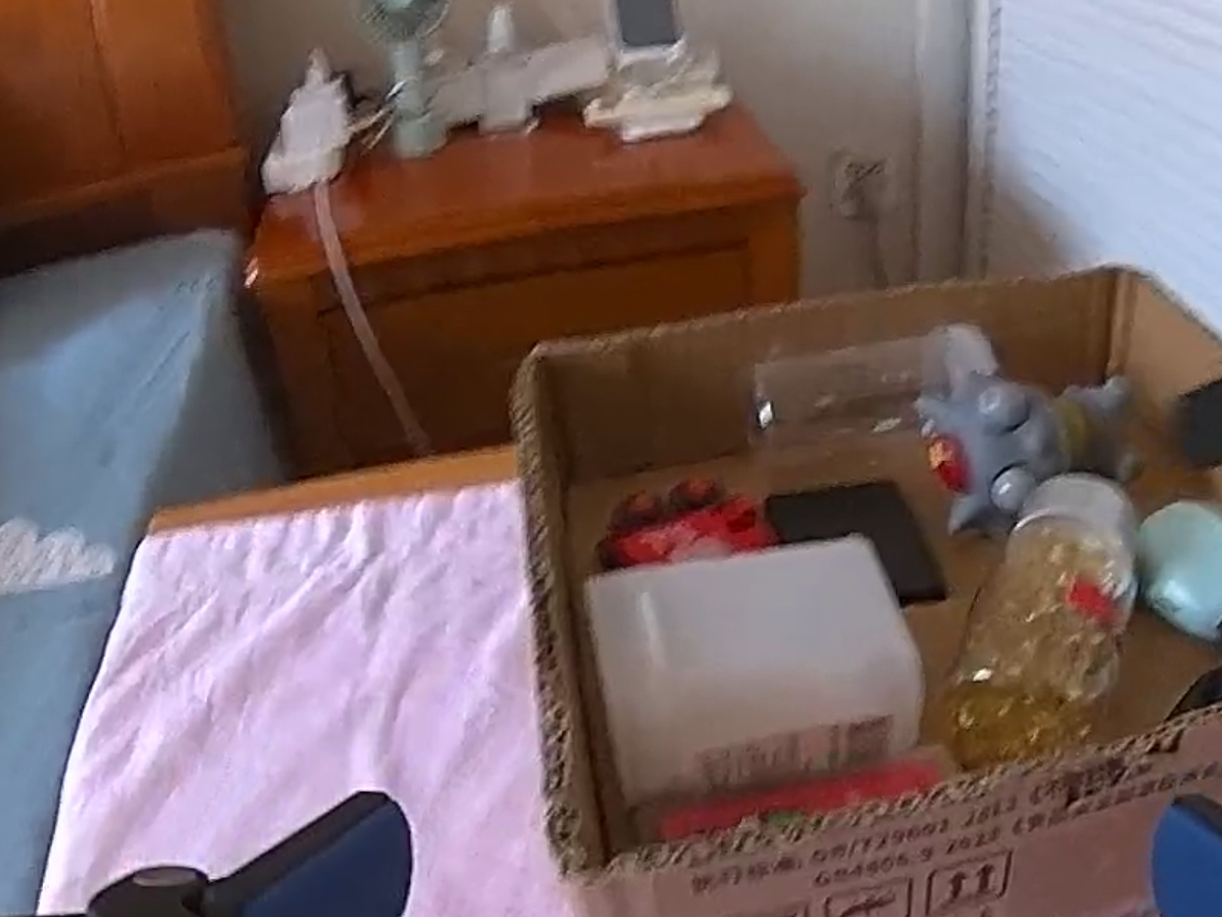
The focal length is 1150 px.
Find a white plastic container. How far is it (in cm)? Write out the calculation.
Position in the image: (774, 663)
Edge pixels: (602, 694), (909, 639)
Size in pixels = √((909 − 602)² + (694 − 639)²) = 312 px
Real size ≈ 8.3 cm
Distance from the camera = focal length × real size ÷ size in pixels = 1150 × 8.3 ÷ 312 = 30.6 cm
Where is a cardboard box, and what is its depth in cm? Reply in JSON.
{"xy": [977, 870], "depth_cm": 25.2}
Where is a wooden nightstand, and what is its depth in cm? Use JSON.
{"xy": [484, 248], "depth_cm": 90.7}
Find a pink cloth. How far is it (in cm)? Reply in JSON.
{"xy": [288, 663], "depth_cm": 38.6}
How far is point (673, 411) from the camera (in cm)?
44.4
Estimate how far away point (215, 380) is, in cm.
80.5
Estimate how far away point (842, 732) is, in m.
0.296
